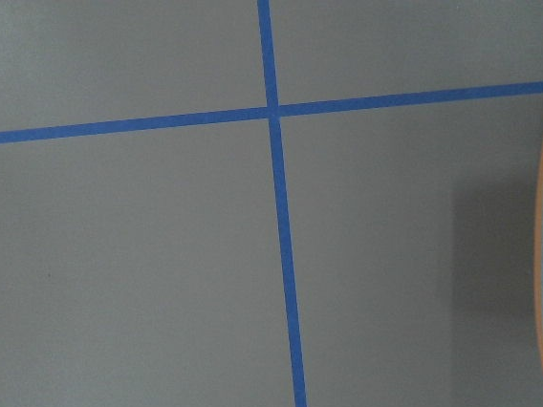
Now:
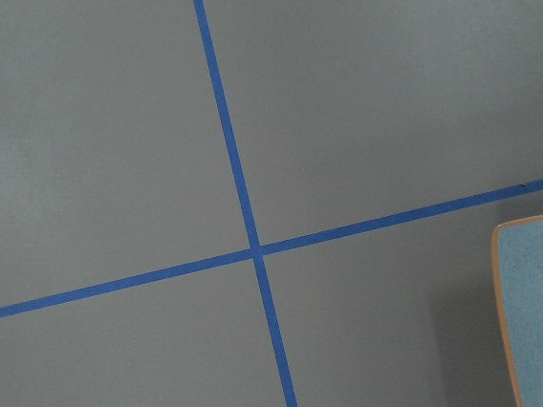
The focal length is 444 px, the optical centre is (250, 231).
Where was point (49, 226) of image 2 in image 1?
[33, 47]
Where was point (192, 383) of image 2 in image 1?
[183, 246]
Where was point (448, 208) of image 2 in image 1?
[494, 93]
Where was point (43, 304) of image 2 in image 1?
[20, 137]
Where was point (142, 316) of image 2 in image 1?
[135, 167]
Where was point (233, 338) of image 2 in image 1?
[235, 204]
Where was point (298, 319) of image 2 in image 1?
[309, 193]
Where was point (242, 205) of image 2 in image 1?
[264, 55]
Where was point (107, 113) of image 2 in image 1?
out of view
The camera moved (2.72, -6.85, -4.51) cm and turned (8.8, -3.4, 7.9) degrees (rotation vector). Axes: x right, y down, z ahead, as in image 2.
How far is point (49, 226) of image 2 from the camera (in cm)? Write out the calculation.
In image 1: (33, 47)
Lens distortion: small
Corrected for the turn = (33, 47) rotated by (-8.8, 3.4, -7.9) degrees = (56, 153)
Parallax in y = 153 − 226 = -73 px
Pixels from centre = 153 − 231 = -78 px
Depth = (focal length × move down − pixels from centre × move ahead) / parallax = (444 × (-6.85) − (-78) × (-4.51)) / (-73) = (-3041.4 − 351.78) / (-73) = -3393.18 / (-73) = 46.5 cm
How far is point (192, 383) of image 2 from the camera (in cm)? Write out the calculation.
In image 1: (183, 246)
Lens distortion: small
Corrected for the turn = (183, 246) rotated by (-8.8, 3.4, -7.9) degrees = (216, 322)
Parallax in y = 322 − 383 = -61 px
Pixels from centre = 322 − 231 = 91 px
Depth = (focal length × move down − pixels from centre × move ahead) / parallax = (444 × (-6.85) − 91 × (-4.51)) / (-61) = (-3041.4 − (-410.41)) / (-61) = -2630.99 / (-61) = 43.1 cm
